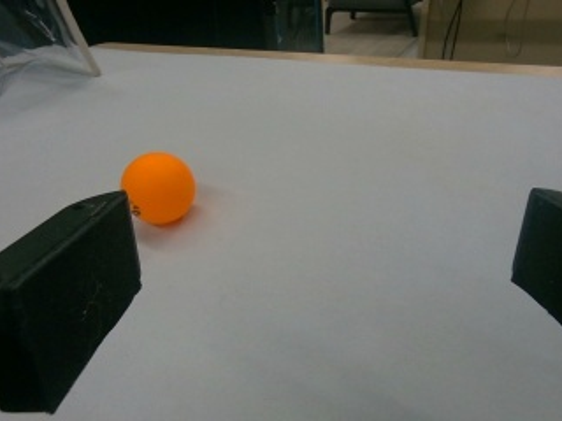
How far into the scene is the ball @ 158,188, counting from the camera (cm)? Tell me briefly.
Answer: Relative to the camera, the ball @ 158,188 sits at a depth of 20.0 cm.
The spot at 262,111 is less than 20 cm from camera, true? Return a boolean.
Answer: False
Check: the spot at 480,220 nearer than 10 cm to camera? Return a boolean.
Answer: False
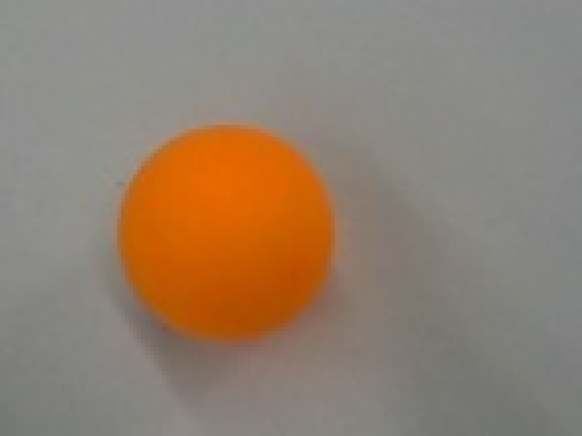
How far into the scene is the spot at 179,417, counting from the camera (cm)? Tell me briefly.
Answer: Relative to the camera, the spot at 179,417 sits at a depth of 17.3 cm.
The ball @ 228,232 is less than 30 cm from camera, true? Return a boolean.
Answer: True
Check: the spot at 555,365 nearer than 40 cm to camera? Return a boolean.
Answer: True
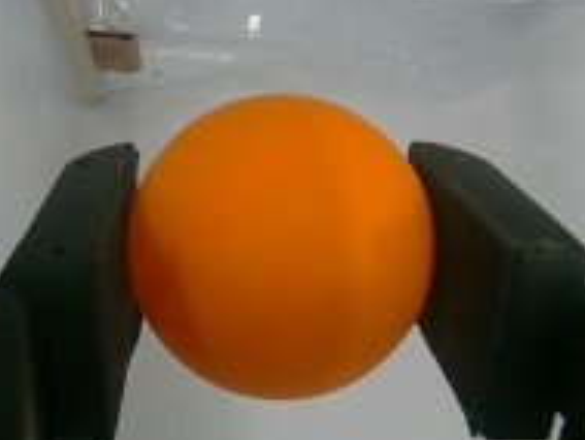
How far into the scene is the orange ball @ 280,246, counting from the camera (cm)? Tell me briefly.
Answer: Relative to the camera, the orange ball @ 280,246 sits at a depth of 8.7 cm.
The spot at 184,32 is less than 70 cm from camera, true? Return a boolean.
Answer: True
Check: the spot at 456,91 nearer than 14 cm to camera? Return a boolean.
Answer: False
